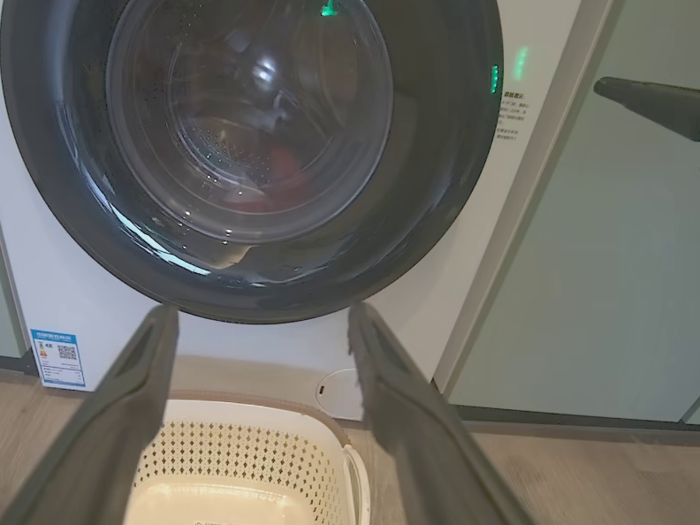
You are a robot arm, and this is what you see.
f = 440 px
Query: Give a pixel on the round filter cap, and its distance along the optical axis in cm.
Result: <337, 392>, 67.0 cm
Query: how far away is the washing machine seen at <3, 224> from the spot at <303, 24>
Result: Looks like 42.7 cm.
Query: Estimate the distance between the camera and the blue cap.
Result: I can't see the blue cap here.
